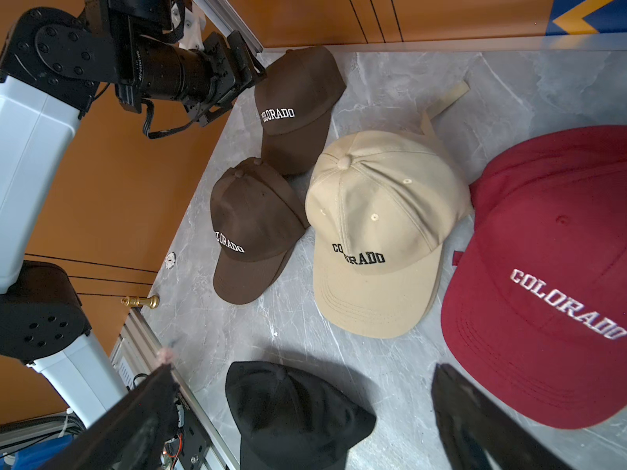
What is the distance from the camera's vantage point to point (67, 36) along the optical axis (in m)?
0.20

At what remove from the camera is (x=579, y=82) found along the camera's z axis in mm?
326

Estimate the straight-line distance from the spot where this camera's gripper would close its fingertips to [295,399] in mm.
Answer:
290

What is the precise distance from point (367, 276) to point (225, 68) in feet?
1.03

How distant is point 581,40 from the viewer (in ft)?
1.12

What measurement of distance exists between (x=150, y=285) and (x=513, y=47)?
0.88 m

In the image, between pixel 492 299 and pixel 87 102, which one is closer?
pixel 87 102

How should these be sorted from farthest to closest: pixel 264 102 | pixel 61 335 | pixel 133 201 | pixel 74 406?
pixel 133 201 > pixel 264 102 > pixel 74 406 > pixel 61 335

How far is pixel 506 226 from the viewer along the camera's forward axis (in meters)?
0.25

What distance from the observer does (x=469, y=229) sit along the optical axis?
0.35 m

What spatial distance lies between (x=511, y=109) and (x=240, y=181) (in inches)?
15.30

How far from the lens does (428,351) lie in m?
0.34

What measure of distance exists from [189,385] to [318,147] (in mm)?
507

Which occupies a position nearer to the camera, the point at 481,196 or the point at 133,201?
the point at 481,196

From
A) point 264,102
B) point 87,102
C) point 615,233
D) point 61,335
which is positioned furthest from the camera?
point 264,102

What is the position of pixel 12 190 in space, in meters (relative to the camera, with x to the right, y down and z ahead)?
(-0.257, -0.035, 0.213)

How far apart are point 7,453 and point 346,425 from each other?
770mm

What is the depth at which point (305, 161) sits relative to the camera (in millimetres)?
488

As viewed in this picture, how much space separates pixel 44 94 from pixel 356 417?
437 millimetres

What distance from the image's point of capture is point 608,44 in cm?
32.3

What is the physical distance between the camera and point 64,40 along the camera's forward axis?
20.1 cm

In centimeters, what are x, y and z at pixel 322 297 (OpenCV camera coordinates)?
(1.2, 8.8, 40.4)

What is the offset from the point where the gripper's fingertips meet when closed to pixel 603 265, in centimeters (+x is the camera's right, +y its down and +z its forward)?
(21.0, -2.9, 10.2)

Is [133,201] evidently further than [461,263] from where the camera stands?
Yes

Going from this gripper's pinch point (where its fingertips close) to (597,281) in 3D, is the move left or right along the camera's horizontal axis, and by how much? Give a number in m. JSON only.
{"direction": "right", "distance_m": 0.210}

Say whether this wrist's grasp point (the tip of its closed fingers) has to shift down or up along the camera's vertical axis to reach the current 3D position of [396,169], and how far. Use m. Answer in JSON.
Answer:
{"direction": "up", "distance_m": 0.114}

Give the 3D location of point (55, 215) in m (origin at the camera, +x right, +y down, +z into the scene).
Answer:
(-0.525, -0.037, 0.510)
